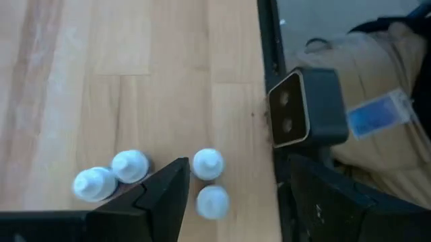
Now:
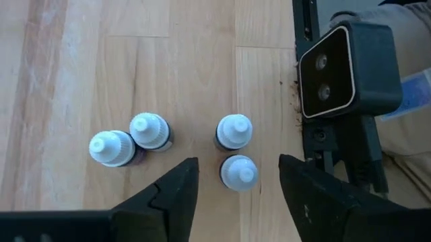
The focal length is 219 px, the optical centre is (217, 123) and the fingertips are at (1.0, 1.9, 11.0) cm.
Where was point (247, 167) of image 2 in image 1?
[221, 197]
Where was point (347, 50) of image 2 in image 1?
[301, 92]
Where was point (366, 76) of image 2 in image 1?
[317, 114]
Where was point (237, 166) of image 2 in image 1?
[211, 196]
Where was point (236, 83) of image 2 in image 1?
[212, 118]
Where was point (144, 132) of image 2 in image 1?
[124, 169]
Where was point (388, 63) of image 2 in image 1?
[335, 102]
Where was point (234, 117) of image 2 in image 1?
[208, 152]
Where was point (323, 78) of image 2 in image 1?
[286, 113]
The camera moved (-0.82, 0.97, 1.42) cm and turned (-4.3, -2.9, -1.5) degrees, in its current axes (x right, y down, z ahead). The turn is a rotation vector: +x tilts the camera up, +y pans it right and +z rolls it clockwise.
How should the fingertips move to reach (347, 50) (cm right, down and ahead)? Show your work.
Same point in image 1: (301, 92)
Lens distortion: small
With the camera's turn undone = (301, 92) rotated by (4.3, 2.9, 1.5) degrees = (316, 77)
Disparity in x = 316 - 347 = -31 px
Pixels from centre = 316 - 217 = 99 px
Depth = (focal length × move right - pixels from centre × move ahead) / disparity = (219 × (-0.82) - 99 × 1.42) / (-31) = (-179.58 - 140.58) / (-31) = -320.16 / (-31) = 10.3 cm
Right of the camera = (x - centre x) × depth / focal length = (347 - 217) × 10.3 / 219 = 6.1 cm
Down from the camera = (y - centre y) × depth / focal length = (50 - 123) × 10.3 / 219 = -3.4 cm
From the fingertips = (right, down, depth) - fingertips = (6.1, -3.4, 10.3) - (1.0, 1.9, 11.0) = (5.1, -5.3, -0.7) cm
Between the fingers? no
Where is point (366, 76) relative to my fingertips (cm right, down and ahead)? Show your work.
Same point in image 1: (317, 114)
Lens distortion: small
With the camera's turn undone = (317, 114) rotated by (4.3, 2.9, 1.5) degrees = (332, 100)
Disparity in x = 332 - 366 = -34 px
Pixels from centre = 332 - 217 = 115 px
Depth = (focal length × move right - pixels from centre × move ahead) / disparity = (219 × (-0.82) - 115 × 1.42) / (-34) = (-179.58 - 163.3) / (-34) = -342.88 / (-34) = 10.1 cm
Right of the camera = (x - centre x) × depth / focal length = (366 - 217) × 10.1 / 219 = 6.9 cm
Down from the camera = (y - centre y) × depth / focal length = (76 - 123) × 10.1 / 219 = -2.2 cm
From the fingertips = (right, down, depth) - fingertips = (6.9, -2.2, 10.1) - (1.0, 1.9, 11.0) = (5.9, -4.1, -0.9) cm
Between the fingers? no
